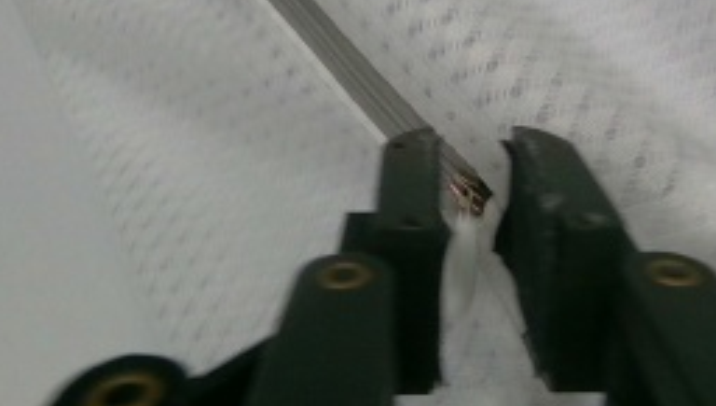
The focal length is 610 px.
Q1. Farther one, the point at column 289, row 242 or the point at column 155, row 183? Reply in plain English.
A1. Between the point at column 155, row 183 and the point at column 289, row 242, the one that lies farther from the camera is the point at column 155, row 183.

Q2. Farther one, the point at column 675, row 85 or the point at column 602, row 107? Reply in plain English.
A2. Between the point at column 602, row 107 and the point at column 675, row 85, the one that lies farther from the camera is the point at column 675, row 85.

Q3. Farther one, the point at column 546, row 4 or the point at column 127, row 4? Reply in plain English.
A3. Between the point at column 127, row 4 and the point at column 546, row 4, the one that lies farther from the camera is the point at column 127, row 4.

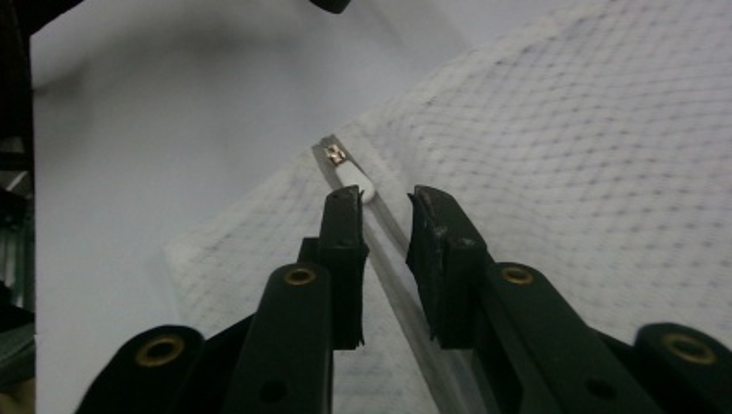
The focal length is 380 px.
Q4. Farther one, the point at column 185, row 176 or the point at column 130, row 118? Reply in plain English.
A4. Between the point at column 130, row 118 and the point at column 185, row 176, the one that lies farther from the camera is the point at column 130, row 118.

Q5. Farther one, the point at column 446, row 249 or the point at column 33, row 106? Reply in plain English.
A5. Between the point at column 33, row 106 and the point at column 446, row 249, the one that lies farther from the camera is the point at column 33, row 106.

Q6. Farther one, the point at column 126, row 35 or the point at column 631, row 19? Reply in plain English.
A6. Between the point at column 631, row 19 and the point at column 126, row 35, the one that lies farther from the camera is the point at column 126, row 35.

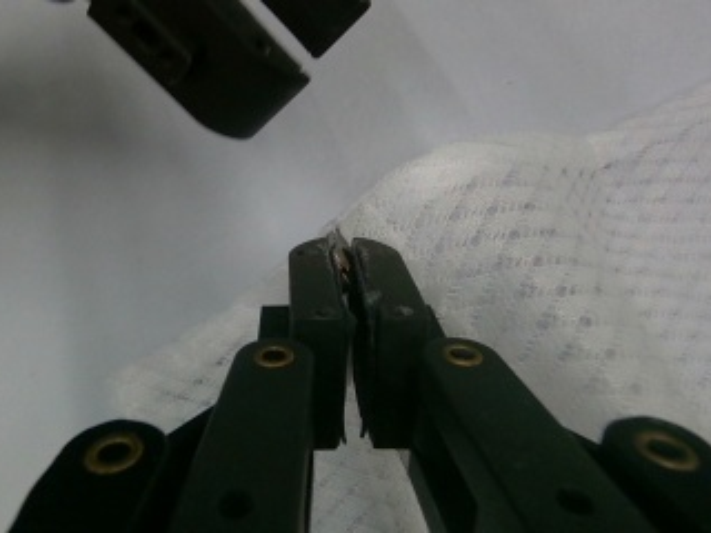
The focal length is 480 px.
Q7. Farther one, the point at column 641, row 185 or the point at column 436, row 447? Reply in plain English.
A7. Between the point at column 436, row 447 and the point at column 641, row 185, the one that lies farther from the camera is the point at column 641, row 185.

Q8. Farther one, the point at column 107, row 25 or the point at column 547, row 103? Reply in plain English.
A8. Between the point at column 547, row 103 and the point at column 107, row 25, the one that lies farther from the camera is the point at column 547, row 103.

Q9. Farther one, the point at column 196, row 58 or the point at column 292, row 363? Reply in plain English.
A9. Between the point at column 292, row 363 and the point at column 196, row 58, the one that lies farther from the camera is the point at column 196, row 58.

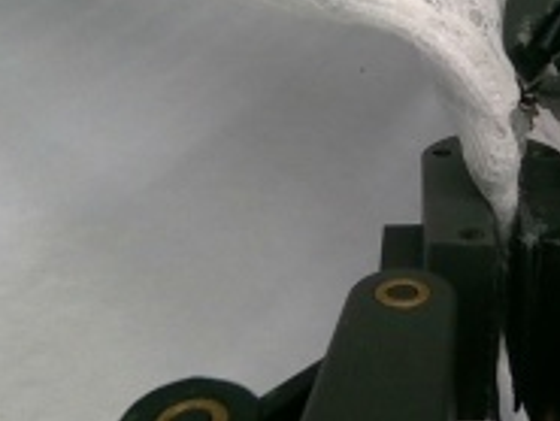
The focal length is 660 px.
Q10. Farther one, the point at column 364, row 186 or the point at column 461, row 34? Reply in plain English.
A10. Between the point at column 461, row 34 and the point at column 364, row 186, the one that lies farther from the camera is the point at column 364, row 186.

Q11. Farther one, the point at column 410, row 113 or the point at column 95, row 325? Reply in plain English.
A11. Between the point at column 95, row 325 and the point at column 410, row 113, the one that lies farther from the camera is the point at column 410, row 113.

